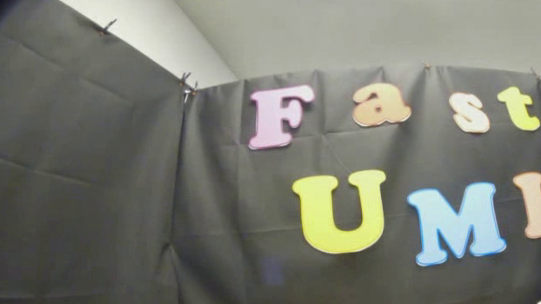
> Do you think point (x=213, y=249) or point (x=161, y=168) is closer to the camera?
Point (x=213, y=249) is the nearer one.
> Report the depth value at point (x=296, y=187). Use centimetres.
Close to 106.0 cm.
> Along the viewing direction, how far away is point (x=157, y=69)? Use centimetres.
Close to 130.5 cm.
